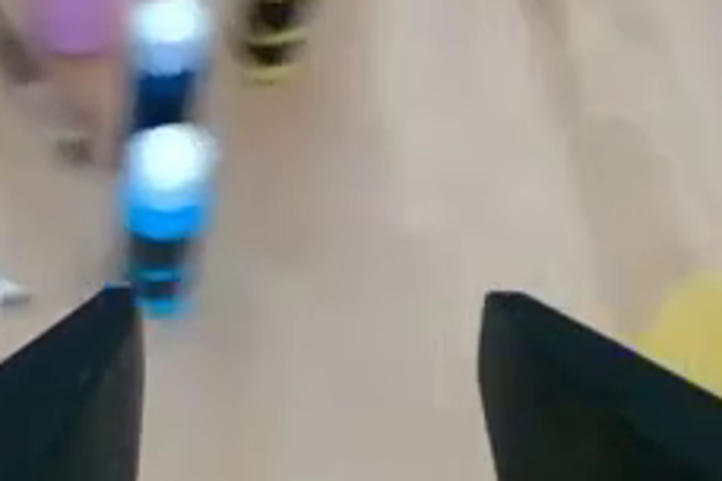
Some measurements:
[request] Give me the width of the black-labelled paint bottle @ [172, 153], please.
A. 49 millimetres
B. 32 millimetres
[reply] B.
